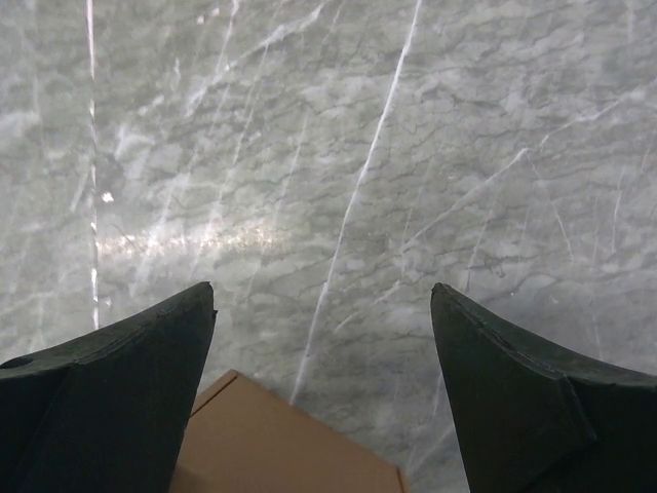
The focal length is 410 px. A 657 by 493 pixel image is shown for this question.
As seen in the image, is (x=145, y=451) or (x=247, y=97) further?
(x=247, y=97)

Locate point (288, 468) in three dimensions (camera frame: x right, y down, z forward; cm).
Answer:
(-2.0, 9.6, 17.1)

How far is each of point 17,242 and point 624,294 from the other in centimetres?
35.1

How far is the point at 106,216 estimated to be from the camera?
0.777 ft

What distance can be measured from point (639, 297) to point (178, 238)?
262 mm

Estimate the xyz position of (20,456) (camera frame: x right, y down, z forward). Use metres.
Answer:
(-0.049, 0.033, 0.062)

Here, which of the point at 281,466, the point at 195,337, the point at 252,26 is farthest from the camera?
the point at 252,26

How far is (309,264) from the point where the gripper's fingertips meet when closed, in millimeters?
81

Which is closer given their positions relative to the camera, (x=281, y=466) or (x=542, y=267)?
(x=281, y=466)

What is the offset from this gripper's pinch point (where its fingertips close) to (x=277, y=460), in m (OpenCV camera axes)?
(-0.020, 0.074, 0.023)

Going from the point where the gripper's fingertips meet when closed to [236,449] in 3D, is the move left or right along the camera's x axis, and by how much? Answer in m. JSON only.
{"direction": "left", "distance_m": 0.036}

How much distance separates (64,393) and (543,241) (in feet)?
0.75

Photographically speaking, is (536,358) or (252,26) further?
(252,26)

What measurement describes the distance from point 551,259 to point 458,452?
0.388ft

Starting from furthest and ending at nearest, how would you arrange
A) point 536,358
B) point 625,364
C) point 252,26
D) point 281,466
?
point 252,26 → point 625,364 → point 281,466 → point 536,358

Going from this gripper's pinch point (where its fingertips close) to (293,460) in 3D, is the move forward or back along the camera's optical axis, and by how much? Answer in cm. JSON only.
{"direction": "forward", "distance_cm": 2.8}

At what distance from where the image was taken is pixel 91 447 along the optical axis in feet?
0.25

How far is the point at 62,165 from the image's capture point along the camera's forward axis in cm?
24.0

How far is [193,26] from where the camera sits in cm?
24.4

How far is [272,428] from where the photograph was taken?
0.629 feet

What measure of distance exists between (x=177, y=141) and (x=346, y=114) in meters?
0.10

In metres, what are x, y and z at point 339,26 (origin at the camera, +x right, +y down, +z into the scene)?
(0.002, -0.131, 0.240)

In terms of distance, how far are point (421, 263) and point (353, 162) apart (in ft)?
0.23

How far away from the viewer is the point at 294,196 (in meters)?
0.23

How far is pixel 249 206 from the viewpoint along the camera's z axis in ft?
0.77

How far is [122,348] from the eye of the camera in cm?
8.6

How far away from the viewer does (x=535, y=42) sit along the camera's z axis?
235 millimetres
